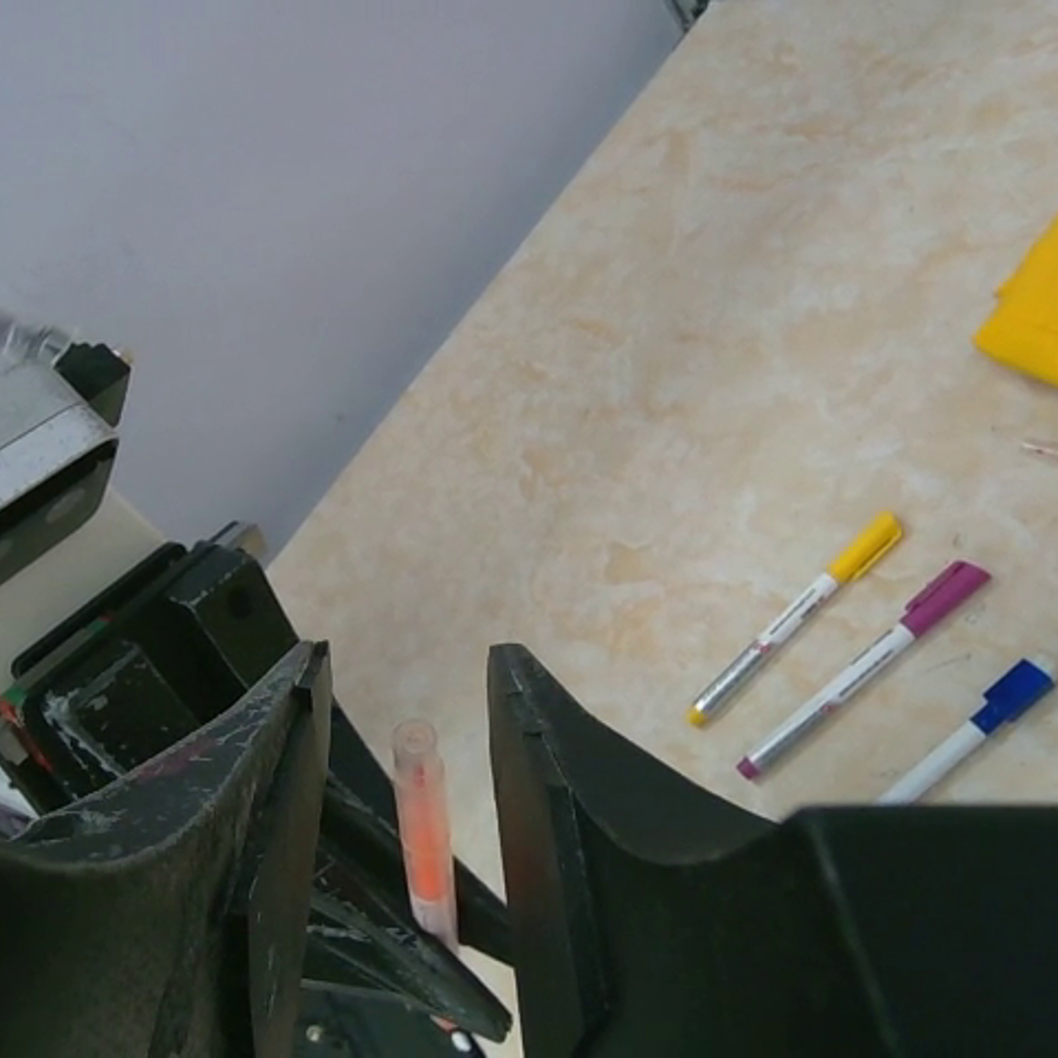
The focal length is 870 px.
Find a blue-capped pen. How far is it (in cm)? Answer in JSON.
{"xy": [1034, 677], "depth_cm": 34.1}
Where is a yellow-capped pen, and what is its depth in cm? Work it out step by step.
Location: (882, 534)
Opposite edges: (693, 724), (895, 521)
Size in pixels = √((895 - 693)² + (724 - 521)²) = 286 px
Real size ≈ 13.9 cm
Distance from the camera = focal length × real size / size in pixels = 870 × 13.9 / 286 = 42.3 cm
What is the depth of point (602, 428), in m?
0.587
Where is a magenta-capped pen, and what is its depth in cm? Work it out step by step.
Location: (951, 589)
Opposite edges: (746, 777), (974, 567)
Size in pixels = √((974 - 746)² + (777 - 567)²) = 310 px
Real size ≈ 13.8 cm
Distance from the camera = focal length × real size / size in pixels = 870 × 13.8 / 310 = 38.7 cm
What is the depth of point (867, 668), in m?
0.389
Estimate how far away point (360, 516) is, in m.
0.721
